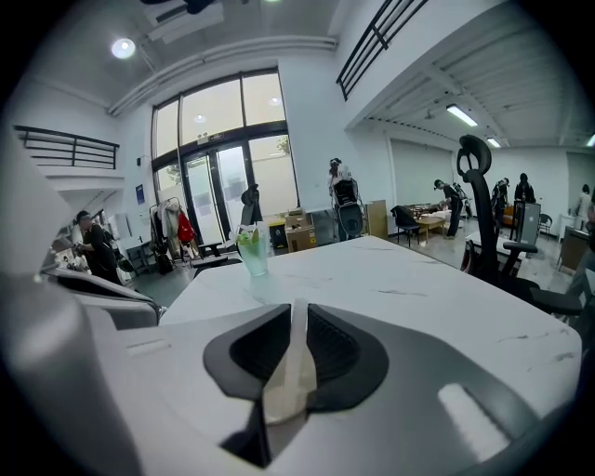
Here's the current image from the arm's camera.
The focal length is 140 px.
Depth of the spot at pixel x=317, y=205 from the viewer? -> 2.84 metres
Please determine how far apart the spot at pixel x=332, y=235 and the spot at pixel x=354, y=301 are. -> 2.46 metres
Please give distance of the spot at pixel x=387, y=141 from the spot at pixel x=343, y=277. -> 3.69 metres
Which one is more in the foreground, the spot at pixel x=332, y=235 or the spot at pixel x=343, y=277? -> the spot at pixel x=343, y=277
